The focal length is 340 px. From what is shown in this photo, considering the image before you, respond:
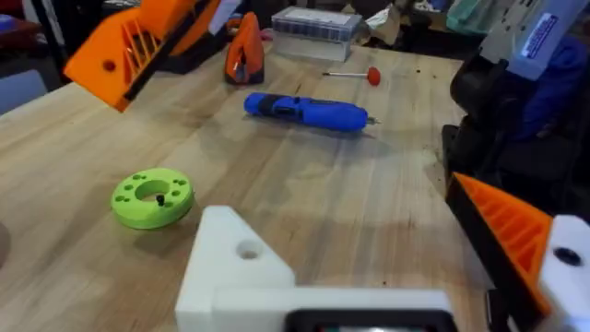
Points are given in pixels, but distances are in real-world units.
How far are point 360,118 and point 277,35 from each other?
415 millimetres

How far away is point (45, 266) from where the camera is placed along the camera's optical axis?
0.327 meters

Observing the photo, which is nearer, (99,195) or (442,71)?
(99,195)

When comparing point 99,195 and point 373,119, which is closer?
point 99,195

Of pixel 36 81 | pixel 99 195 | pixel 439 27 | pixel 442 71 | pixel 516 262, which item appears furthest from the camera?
pixel 439 27

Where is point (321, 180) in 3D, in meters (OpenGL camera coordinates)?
(0.039, -0.015, -0.453)

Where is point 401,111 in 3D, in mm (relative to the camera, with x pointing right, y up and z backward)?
(204, 109, -627)

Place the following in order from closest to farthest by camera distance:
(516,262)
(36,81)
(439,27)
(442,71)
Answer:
(516,262) → (442,71) → (36,81) → (439,27)

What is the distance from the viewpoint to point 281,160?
483mm

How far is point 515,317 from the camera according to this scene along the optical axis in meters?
0.171

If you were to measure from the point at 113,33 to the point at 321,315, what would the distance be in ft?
0.722

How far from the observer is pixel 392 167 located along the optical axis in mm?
484

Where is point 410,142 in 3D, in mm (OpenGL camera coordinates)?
(191, 43, -542)

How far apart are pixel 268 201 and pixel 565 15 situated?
0.370 metres

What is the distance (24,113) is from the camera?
55.7 cm

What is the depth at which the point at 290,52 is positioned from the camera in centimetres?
84.0

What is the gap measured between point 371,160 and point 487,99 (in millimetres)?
169

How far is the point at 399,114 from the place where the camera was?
0.616 metres

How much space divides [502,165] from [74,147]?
0.620 metres

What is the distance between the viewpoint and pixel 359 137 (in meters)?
0.545

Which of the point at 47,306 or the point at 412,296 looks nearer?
the point at 412,296

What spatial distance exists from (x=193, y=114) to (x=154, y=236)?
0.275 metres

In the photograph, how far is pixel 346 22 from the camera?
78.7 cm
